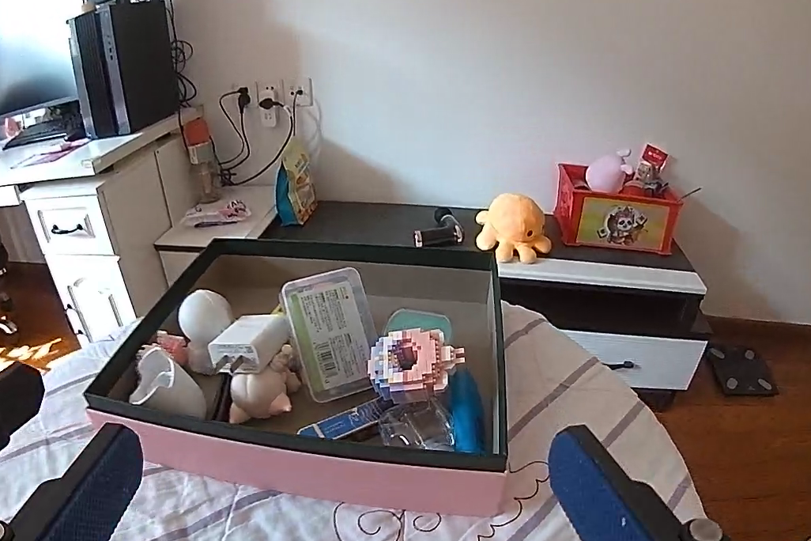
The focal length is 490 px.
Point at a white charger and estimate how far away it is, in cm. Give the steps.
Pixel: (246, 342)
Edge pixels: (209, 350), (290, 338)
Size in the image = √((290 - 209)² + (350 - 338)²) = 82 px
True size ≈ 5.9 cm
Distance from the camera = focal length × true size / size in the image = 490 × 5.9 / 82 = 35.3 cm
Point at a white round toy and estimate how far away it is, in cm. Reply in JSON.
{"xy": [205, 314], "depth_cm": 36.2}
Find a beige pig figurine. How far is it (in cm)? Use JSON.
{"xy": [265, 387], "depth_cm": 33.1}
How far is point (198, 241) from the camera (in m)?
1.260
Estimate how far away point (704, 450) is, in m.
1.007
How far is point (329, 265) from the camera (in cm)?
47.2
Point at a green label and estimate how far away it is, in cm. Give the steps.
Pixel: (331, 331)
Edge pixels: (317, 286), (344, 385)
Size in the image = √((344 - 317)² + (385 - 286)²) = 103 px
True size ≈ 7.2 cm
Distance from the camera = focal length × true size / size in the image = 490 × 7.2 / 103 = 34.3 cm
